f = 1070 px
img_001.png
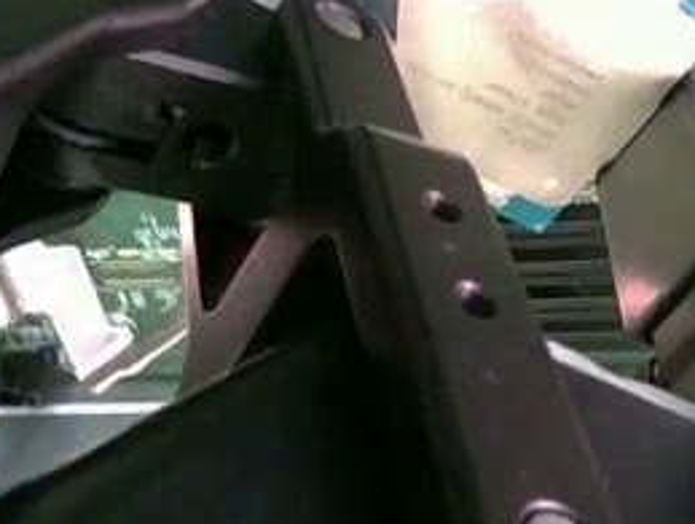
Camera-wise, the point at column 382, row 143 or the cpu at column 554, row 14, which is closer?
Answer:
The point at column 382, row 143 sits closer.
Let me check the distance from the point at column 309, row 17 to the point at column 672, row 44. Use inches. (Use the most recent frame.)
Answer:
It's about 2 inches.
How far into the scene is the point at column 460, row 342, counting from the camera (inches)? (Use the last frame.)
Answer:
Around 3 inches.
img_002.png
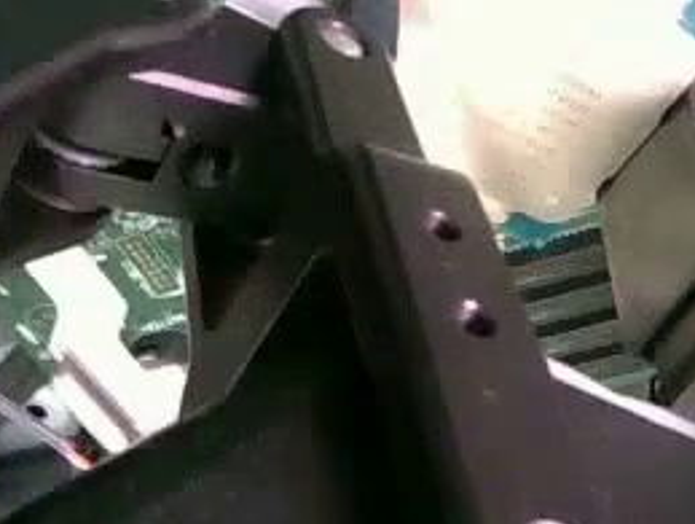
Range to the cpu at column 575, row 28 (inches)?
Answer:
Roughly 6 inches.
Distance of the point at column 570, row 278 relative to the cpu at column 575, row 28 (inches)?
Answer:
About 3 inches apart.
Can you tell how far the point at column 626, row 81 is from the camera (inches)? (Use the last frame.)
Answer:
I'd say 6 inches.
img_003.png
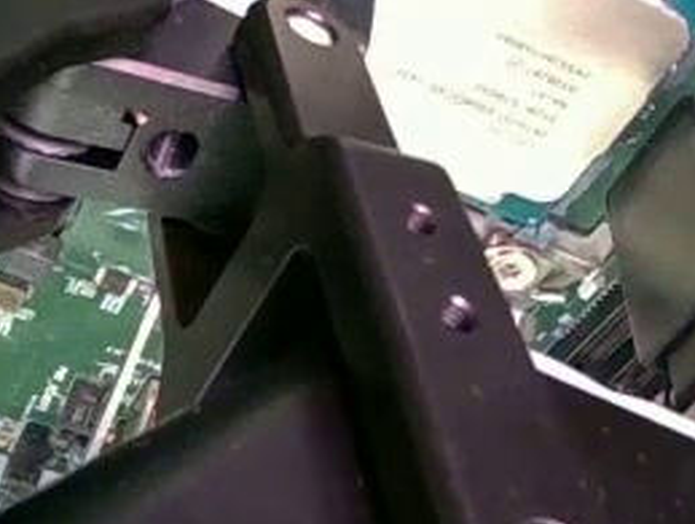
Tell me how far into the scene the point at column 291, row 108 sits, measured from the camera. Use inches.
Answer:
4 inches.
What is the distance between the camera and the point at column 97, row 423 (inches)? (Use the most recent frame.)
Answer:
9 inches or so.
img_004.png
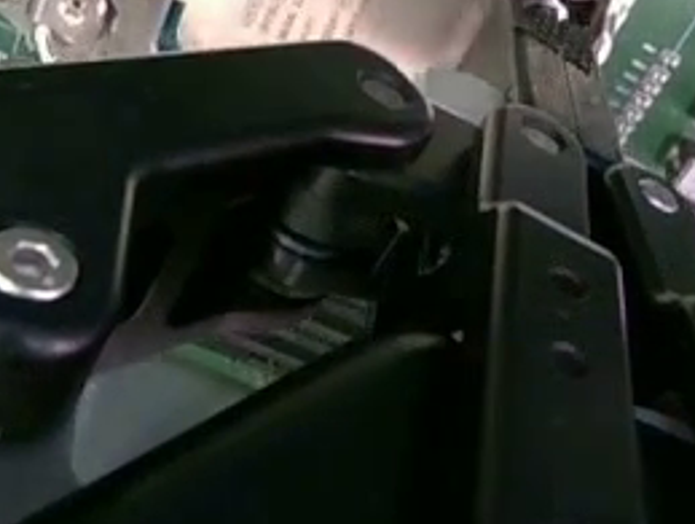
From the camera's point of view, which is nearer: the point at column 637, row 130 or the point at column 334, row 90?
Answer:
the point at column 334, row 90
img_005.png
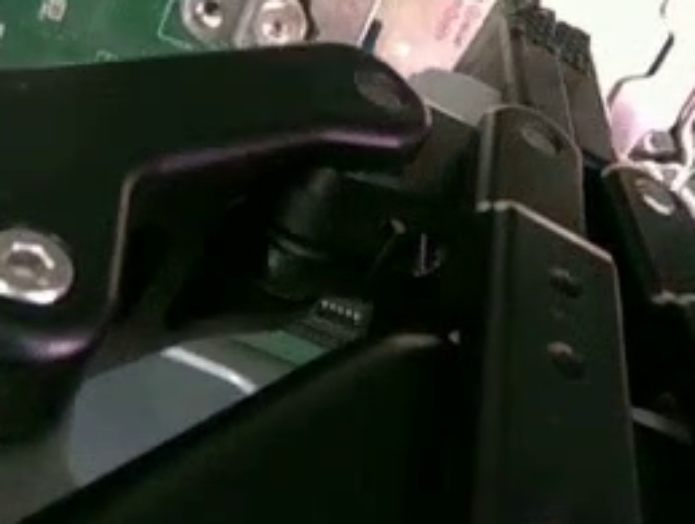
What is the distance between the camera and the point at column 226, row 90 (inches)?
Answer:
About 4 inches.
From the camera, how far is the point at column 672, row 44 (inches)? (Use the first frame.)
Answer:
The point at column 672, row 44 sits about 6 inches away.
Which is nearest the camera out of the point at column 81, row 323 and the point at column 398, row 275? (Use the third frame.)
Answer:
The point at column 398, row 275, I think.
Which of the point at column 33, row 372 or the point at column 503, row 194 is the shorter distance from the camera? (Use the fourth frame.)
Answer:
It looks like the point at column 33, row 372 is nearer.
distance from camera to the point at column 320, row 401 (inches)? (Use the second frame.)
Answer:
About 3 inches from the camera.
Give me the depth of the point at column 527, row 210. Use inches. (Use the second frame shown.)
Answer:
Approximately 6 inches.
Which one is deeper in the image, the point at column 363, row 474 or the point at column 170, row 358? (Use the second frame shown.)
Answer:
The point at column 170, row 358 is deeper.
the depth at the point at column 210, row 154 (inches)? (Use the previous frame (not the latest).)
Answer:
4 inches, roughly.
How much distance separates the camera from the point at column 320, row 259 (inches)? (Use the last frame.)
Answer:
It's about 4 inches away.
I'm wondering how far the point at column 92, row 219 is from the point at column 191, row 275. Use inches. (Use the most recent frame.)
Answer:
Looks like 1 inch.
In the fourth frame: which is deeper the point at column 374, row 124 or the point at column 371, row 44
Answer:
The point at column 371, row 44 sits farther back.
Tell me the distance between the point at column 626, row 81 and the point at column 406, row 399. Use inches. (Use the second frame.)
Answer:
roughly 3 inches
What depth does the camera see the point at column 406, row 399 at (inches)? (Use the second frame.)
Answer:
The camera is 3 inches from the point at column 406, row 399.
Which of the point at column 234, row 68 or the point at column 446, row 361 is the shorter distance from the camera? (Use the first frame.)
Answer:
the point at column 446, row 361
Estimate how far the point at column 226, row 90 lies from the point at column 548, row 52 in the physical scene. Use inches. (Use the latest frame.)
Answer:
The distance is about 2 inches.
